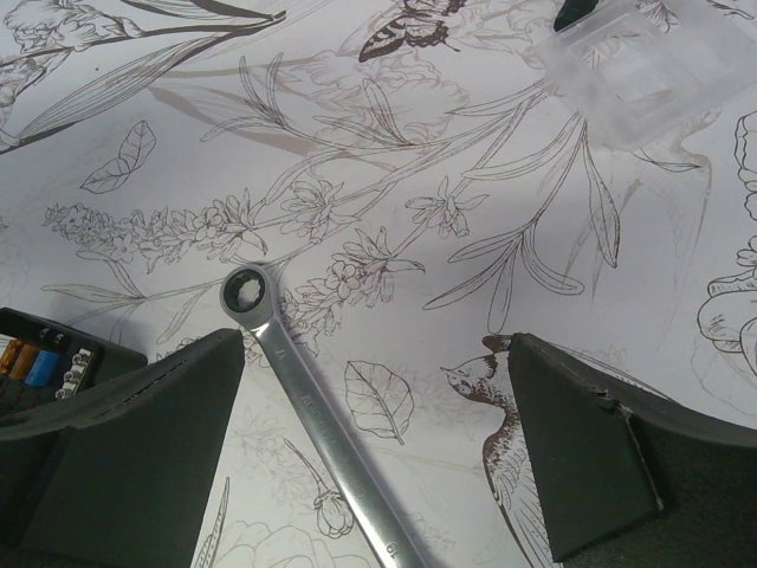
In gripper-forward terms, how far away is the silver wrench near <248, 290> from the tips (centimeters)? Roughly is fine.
9
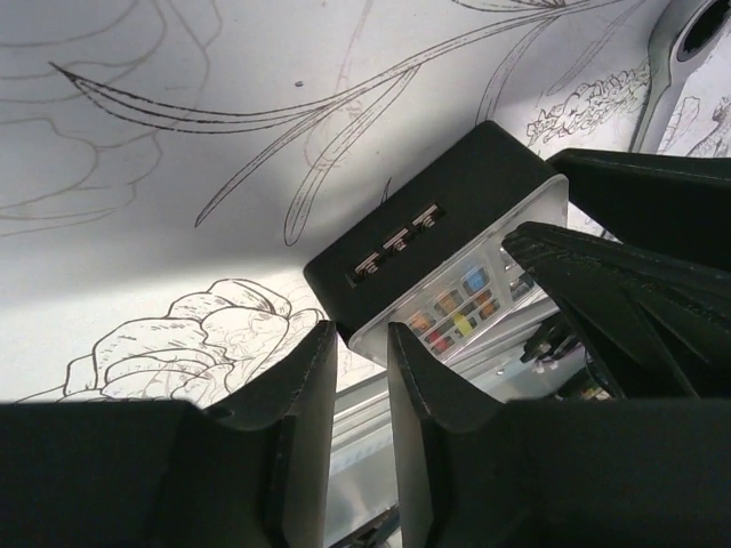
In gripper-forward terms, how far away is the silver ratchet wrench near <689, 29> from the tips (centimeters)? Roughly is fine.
9
